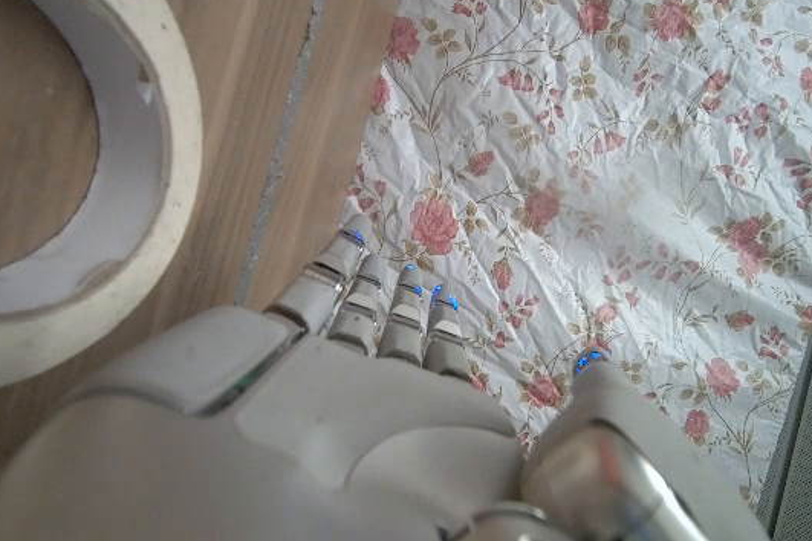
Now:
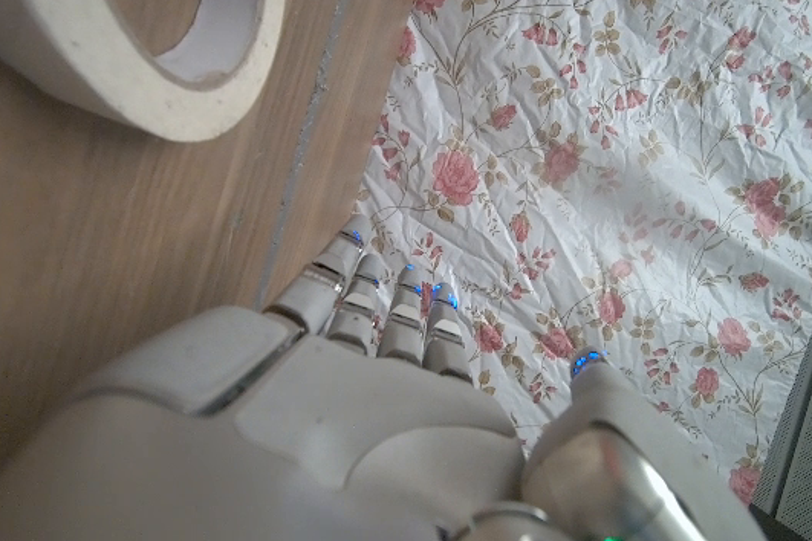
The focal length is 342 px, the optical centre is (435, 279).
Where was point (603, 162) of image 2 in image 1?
[584, 206]
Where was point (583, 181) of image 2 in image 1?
[564, 225]
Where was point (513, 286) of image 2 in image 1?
[496, 335]
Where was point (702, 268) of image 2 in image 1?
[688, 308]
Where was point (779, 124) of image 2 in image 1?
[757, 164]
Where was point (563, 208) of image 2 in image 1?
[545, 253]
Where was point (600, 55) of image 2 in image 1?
[577, 100]
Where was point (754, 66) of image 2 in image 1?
[731, 108]
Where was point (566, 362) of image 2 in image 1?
[553, 410]
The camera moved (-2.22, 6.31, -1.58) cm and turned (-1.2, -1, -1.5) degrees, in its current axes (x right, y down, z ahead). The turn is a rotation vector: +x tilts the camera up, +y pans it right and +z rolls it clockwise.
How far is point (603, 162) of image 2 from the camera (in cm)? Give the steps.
Same point in image 1: (584, 206)
Lens distortion: small, but non-square pixels can throw off triangulation
Depth by eye: about 55.9 cm
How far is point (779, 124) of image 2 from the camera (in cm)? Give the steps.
Same point in image 1: (757, 164)
Lens distortion: small, but non-square pixels can throw off triangulation
Depth by eye: about 56.1 cm
